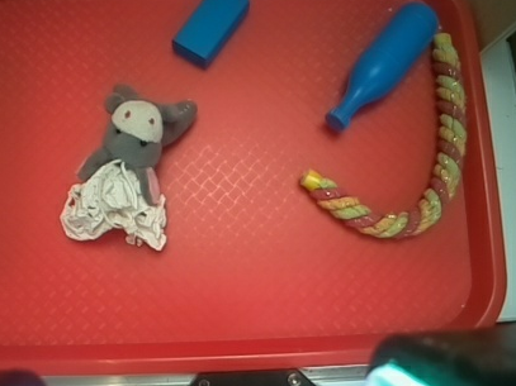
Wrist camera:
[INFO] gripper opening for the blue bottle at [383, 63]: 1.3 inches
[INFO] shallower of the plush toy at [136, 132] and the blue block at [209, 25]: The plush toy
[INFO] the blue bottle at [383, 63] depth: 10.8 inches
